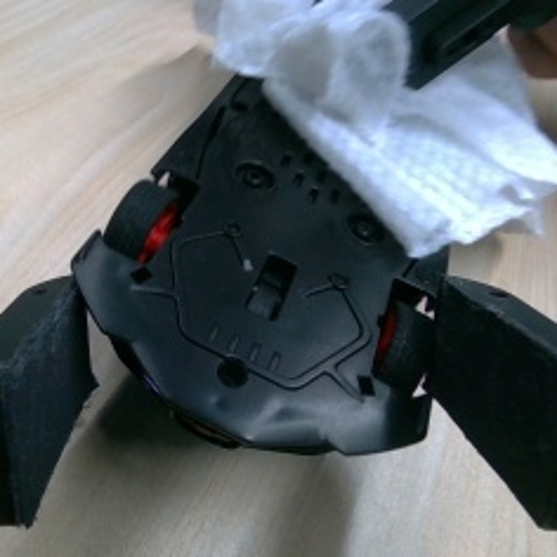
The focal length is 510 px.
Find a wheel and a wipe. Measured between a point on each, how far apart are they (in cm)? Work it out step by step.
Wheel: pixel (142, 220), depth ~ 8.9 cm
Wipe: pixel (442, 152), depth ~ 12.2 cm
Difference in the image plane ~ 7.0 cm
Depth difference = 12.2 - 8.9 = 3.3 cm
Distance = sqrt(difference in the image plane**2 + depth difference**2) = sqrt(7.0**2 + 3.3**2) = 7.7 cm
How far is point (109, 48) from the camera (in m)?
0.196
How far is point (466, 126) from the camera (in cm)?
12.6
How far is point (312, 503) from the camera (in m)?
0.110
